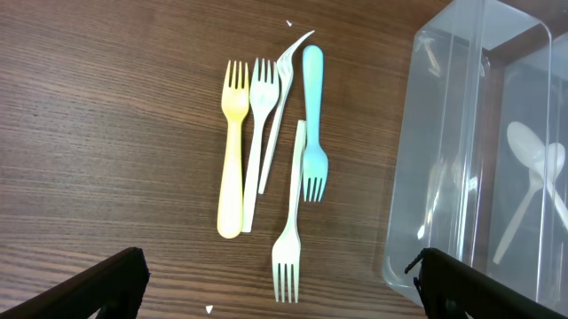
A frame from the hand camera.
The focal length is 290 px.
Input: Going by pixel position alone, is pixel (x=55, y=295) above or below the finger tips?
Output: Pixel (x=55, y=295) appears below the finger tips in the picture.
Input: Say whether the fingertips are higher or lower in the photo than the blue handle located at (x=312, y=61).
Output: In the photo, the fingertips appear lower than the blue handle located at (x=312, y=61).
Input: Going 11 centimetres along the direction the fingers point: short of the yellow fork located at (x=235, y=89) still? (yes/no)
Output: Yes.
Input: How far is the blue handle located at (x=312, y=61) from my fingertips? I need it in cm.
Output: That's about 23.9 centimetres.
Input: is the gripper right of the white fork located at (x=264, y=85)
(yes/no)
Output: Yes.
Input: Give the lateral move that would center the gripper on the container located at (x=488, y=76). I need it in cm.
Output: Best guess: 25.6 centimetres to the right.
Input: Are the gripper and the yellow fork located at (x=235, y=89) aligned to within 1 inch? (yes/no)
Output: No.
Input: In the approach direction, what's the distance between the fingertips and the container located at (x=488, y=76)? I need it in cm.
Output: About 29.7 centimetres, forward only.
